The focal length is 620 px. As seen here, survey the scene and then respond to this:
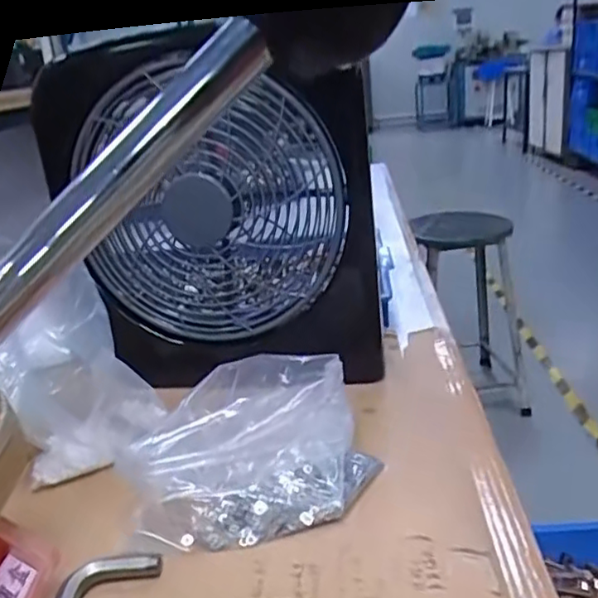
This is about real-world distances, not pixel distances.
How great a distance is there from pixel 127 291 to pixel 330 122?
0.255 m

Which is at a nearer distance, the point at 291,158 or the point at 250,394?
the point at 250,394

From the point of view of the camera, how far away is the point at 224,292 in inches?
23.15

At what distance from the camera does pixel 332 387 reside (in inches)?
18.34

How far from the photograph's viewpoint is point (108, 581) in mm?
383

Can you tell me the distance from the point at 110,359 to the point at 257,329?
0.507 ft

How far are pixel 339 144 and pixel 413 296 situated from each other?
11.70 inches

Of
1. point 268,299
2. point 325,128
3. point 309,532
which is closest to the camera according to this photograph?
point 309,532

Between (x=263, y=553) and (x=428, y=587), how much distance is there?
0.349 feet

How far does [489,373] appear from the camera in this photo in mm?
1892

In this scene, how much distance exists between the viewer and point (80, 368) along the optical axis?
0.471 meters

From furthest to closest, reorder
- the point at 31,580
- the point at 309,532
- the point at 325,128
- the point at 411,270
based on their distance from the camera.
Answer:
the point at 411,270
the point at 325,128
the point at 309,532
the point at 31,580

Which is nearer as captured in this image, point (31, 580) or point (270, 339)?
point (31, 580)

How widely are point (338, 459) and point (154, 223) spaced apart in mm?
286

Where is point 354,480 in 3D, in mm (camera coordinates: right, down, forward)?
(40, 131, 446)

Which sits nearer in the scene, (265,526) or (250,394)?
(265,526)

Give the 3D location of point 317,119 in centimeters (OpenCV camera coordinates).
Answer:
(1.6, -14.9, 51.5)

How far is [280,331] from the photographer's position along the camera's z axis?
61.7cm

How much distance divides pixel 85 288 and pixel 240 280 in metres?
0.151

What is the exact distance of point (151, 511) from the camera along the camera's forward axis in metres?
0.422

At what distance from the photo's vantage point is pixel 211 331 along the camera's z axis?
0.605 metres

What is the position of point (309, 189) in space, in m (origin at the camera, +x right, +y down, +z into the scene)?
(0.009, -0.098, 0.555)

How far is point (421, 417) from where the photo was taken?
546 millimetres
